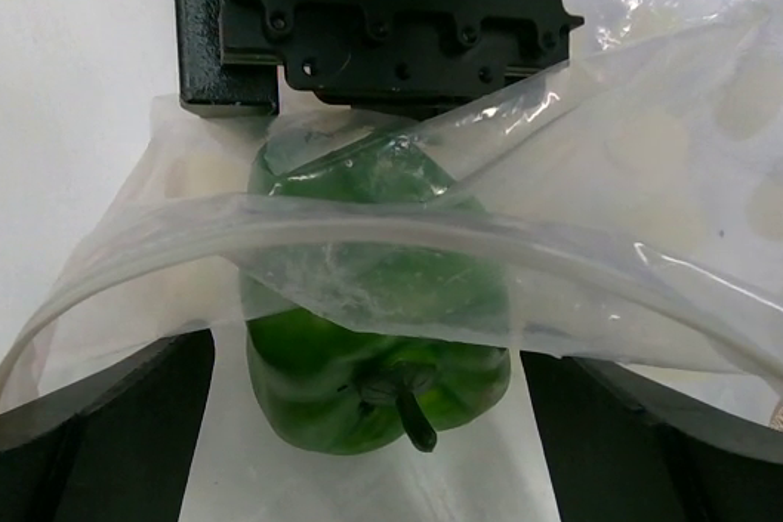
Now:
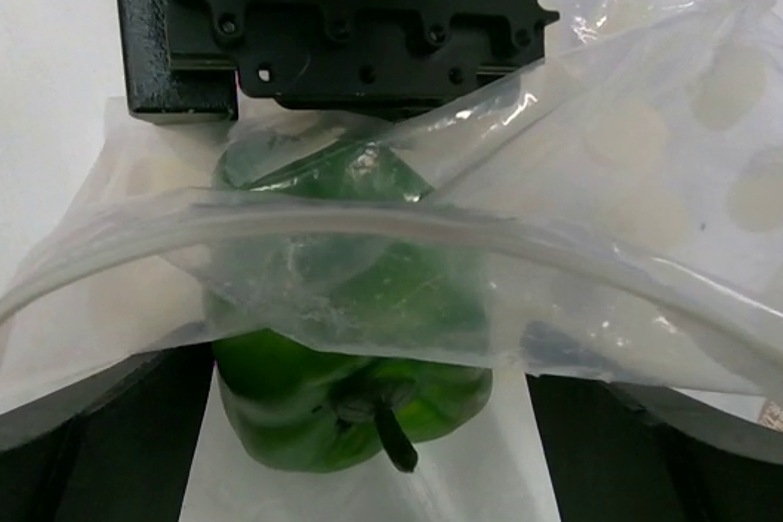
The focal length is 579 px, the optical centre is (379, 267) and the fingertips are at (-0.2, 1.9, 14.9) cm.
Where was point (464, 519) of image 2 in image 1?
[468, 518]
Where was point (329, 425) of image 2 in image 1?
[353, 406]
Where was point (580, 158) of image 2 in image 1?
[601, 162]
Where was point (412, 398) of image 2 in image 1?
[432, 385]
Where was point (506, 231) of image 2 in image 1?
[523, 242]
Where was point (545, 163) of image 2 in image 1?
[566, 161]
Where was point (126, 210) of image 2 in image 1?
[178, 212]
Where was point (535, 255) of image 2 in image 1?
[550, 266]
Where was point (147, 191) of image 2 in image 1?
[191, 189]
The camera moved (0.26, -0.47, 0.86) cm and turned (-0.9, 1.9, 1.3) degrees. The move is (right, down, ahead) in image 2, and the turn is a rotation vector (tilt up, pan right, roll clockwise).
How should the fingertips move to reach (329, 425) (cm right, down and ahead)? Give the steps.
In image 1: (353, 406)
Lens distortion: small
Without the rotation = (353, 406) rotated by (0.9, -1.9, -1.3) degrees = (337, 397)
Parallax in y = 397 - 425 = -28 px
Pixels from centre = 397 - 267 = 130 px
Depth = (focal length × move down - pixels from centre × move ahead) / parallax = (579 × (-0.47) - 130 × 0.86) / (-28) = (-272.13 - 111.8) / (-28) = -383.93 / (-28) = 13.7 cm
Right of the camera = (x - centre x) × depth / focal length = (329 - 379) × 13.7 / 579 = -1.2 cm
Down from the camera = (y - centre y) × depth / focal length = (425 - 267) × 13.7 / 579 = 3.7 cm
Offset = (right, down, depth) - fingertips = (-1.2, 3.7, 13.7) - (-0.2, 1.9, 14.9) = (-1.0, 1.8, -1.2) cm
Is that point where the fingertips would close? yes
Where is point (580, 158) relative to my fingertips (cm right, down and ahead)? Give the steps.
In image 1: (601, 162)
Lens distortion: small
Without the rotation = (601, 162) rotated by (0.9, -1.9, -1.3) degrees = (577, 149)
Parallax in y = 149 - 158 = -9 px, too small to triangulate
Depth ≈ 21.7 cm
Right of the camera = (x - centre x) × depth / focal length = (580 - 379) × 21.7 / 579 = 7.5 cm
Down from the camera = (y - centre y) × depth / focal length = (158 - 267) × 21.7 / 579 = -4.1 cm
Offset = (right, down, depth) - fingertips = (7.5, -4.1, 21.7) - (-0.2, 1.9, 14.9) = (7.7, -6.0, 6.8) cm
Is that point where the fingertips would close? no
